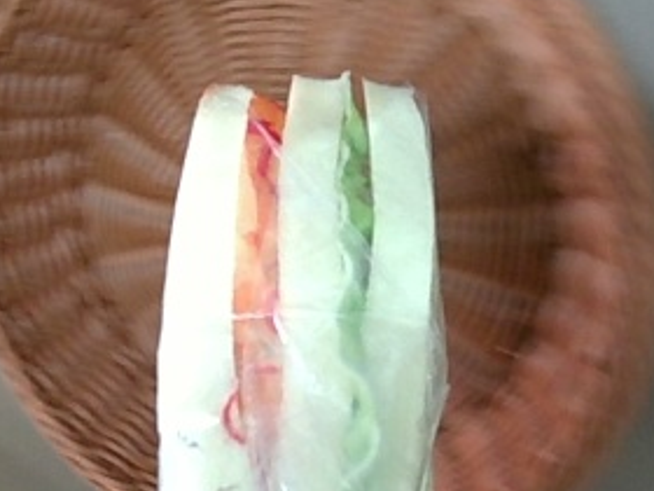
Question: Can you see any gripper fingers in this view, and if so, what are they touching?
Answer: No gripper fingers are visible in this view, so I can't see them touching anything.

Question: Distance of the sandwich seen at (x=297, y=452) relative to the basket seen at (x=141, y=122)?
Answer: ~26.2 centimetres

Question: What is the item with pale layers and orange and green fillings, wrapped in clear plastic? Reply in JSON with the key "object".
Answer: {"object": "sandwich"}

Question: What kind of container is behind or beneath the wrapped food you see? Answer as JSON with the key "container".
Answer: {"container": "wicker basket"}

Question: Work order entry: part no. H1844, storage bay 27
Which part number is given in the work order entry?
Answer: Part no. H1844

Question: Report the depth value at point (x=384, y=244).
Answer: ~17.3 centimetres

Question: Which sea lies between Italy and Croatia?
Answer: The Adriatic Sea lies between Italy and Croatia.

